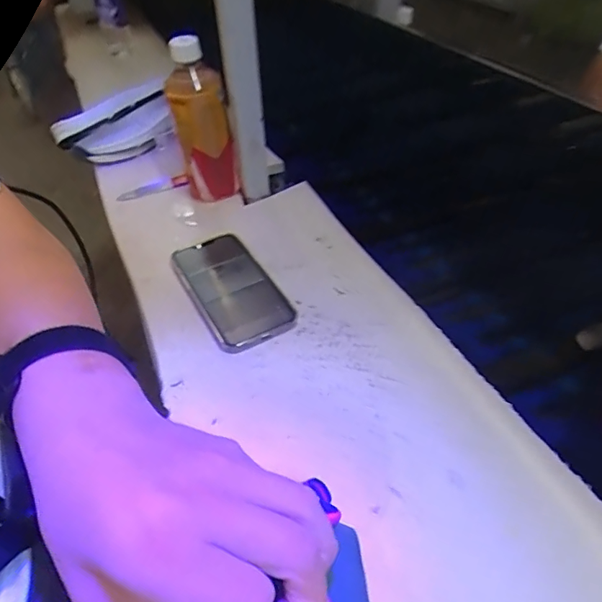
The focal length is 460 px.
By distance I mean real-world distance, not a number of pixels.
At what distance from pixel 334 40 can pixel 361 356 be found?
75.2 cm

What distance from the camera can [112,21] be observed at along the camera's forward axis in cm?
107.0

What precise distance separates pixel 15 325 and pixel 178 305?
7.73 inches

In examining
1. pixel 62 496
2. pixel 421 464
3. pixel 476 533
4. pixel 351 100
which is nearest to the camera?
pixel 62 496

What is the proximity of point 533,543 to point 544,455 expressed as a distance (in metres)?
0.07

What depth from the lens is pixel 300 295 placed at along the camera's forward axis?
0.47m

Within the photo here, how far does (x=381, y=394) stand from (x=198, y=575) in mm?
232

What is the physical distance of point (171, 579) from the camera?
179 millimetres

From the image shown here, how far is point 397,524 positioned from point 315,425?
0.310 feet

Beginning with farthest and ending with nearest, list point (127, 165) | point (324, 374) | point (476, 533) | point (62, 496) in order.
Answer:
1. point (127, 165)
2. point (324, 374)
3. point (476, 533)
4. point (62, 496)

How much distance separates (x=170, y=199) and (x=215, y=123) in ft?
0.42

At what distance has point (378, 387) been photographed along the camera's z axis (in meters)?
0.39

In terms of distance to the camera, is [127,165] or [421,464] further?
[127,165]

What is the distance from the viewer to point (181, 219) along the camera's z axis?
0.59 meters

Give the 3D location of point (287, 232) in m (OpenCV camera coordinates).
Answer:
(-0.016, -0.081, 0.549)

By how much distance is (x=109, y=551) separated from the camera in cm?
18.5

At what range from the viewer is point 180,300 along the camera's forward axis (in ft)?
1.55

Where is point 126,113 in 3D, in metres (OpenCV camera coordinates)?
(-0.275, -0.296, 0.722)

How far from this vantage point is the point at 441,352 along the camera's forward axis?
41.7cm

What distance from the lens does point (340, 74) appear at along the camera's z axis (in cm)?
97.9

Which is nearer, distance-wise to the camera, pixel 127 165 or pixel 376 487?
pixel 376 487

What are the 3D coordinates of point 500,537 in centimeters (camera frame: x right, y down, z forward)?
(13.1, 15.6, 30.1)

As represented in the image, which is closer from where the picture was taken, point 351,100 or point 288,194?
point 288,194
